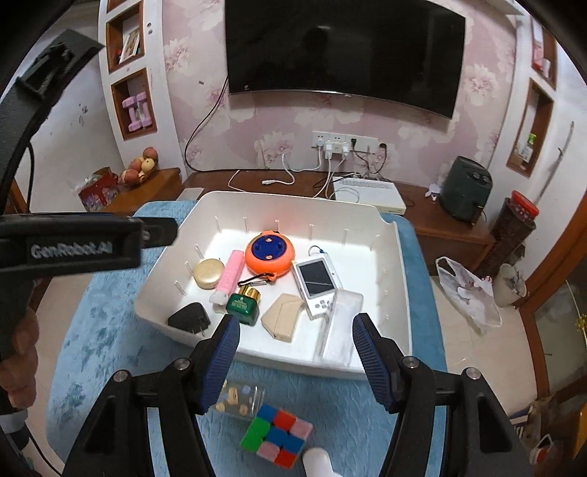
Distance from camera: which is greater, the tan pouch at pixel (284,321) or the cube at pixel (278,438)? the tan pouch
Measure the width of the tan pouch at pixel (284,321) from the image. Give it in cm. 4.2 cm
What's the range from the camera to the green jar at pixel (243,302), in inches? 10.9 in
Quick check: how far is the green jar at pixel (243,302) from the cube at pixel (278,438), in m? 0.168 m
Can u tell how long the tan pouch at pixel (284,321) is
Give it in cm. 6.2 cm
